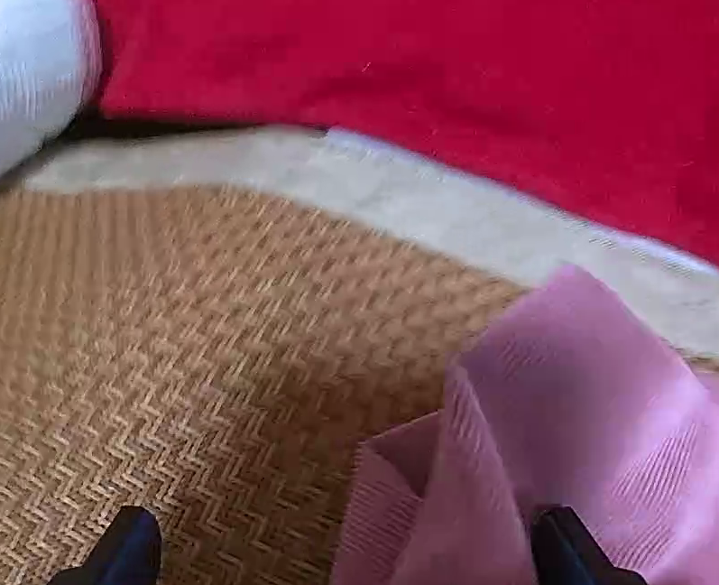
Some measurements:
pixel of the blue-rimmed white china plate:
Not in view
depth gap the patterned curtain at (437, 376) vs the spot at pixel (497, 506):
Patterned curtain not visible
